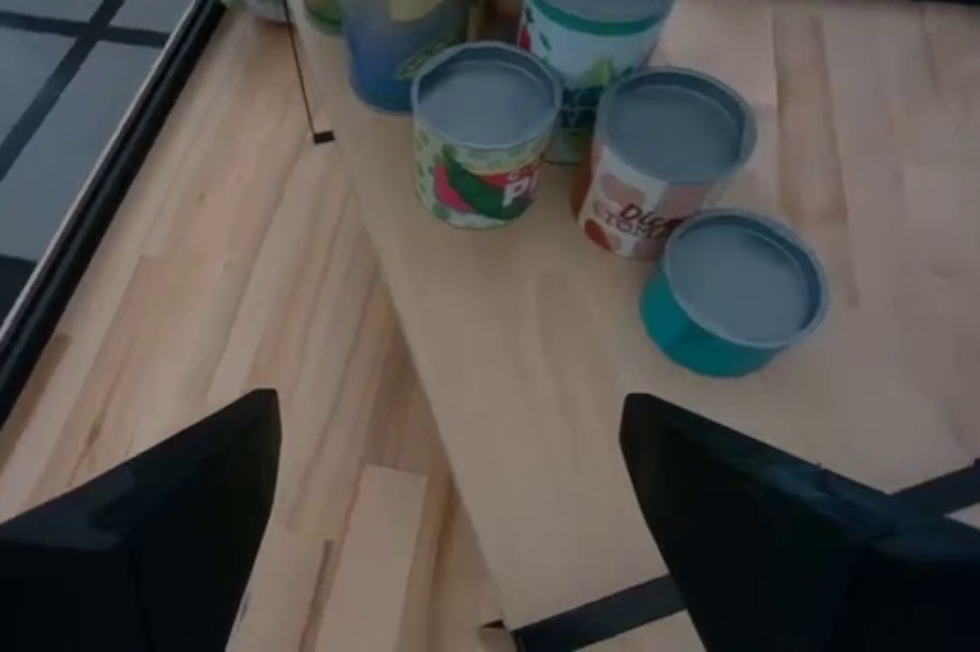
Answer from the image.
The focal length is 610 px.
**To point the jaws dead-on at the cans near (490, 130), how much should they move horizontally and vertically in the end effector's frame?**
2.4 centimetres right and 4.4 centimetres up.

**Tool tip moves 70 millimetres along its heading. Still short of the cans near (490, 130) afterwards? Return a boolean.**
True

